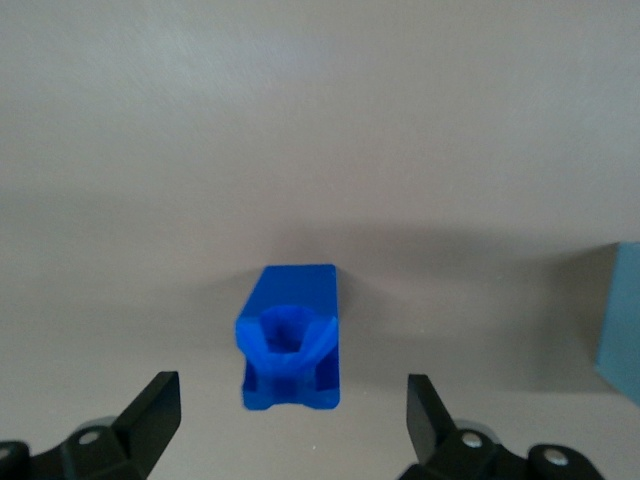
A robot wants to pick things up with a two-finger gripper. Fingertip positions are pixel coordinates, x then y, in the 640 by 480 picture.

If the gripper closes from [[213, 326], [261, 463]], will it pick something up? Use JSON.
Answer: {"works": false, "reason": "slips"}

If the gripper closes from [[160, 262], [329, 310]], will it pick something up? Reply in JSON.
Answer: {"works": false, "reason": "finger_hits_object"}

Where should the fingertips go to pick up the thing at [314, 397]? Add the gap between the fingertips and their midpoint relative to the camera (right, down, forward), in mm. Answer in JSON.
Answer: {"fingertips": [[225, 341], [360, 332]], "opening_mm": 67, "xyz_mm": [-15, 47, 190]}

